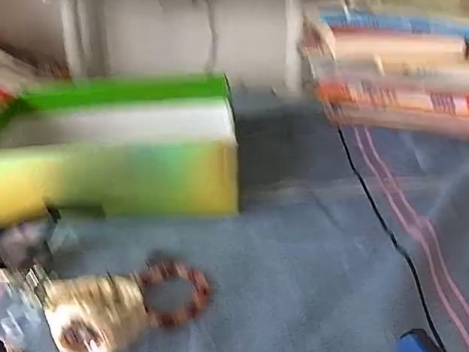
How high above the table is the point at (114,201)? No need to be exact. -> 21 mm.
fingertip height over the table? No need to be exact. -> 131 mm.
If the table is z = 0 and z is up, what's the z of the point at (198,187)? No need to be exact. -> 31 mm.
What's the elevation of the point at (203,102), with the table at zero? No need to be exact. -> 35 mm.
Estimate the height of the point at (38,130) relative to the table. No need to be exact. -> 23 mm.
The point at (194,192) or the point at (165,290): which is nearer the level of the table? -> The point at (165,290).
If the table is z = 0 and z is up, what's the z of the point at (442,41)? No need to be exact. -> 127 mm.
